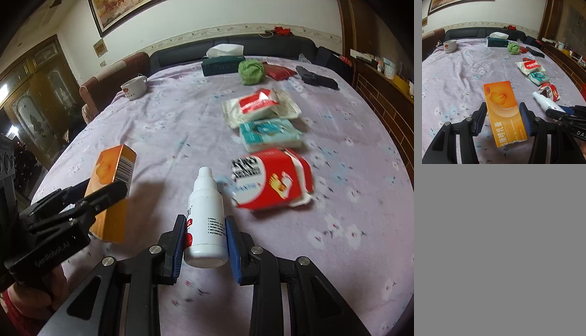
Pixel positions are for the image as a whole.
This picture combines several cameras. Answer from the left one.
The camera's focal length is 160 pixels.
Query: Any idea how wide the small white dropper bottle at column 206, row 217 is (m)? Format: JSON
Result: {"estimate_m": 0.027}
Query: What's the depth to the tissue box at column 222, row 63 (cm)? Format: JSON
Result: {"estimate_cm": 40.0}
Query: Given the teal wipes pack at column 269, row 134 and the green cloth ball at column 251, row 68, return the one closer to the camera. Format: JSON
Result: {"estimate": "teal wipes pack"}
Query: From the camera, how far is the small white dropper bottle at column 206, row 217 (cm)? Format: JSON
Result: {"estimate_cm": 10.4}
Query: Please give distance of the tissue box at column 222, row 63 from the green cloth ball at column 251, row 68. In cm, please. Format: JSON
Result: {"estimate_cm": 14.0}
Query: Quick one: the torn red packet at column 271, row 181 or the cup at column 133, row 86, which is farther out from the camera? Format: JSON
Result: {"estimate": "cup"}
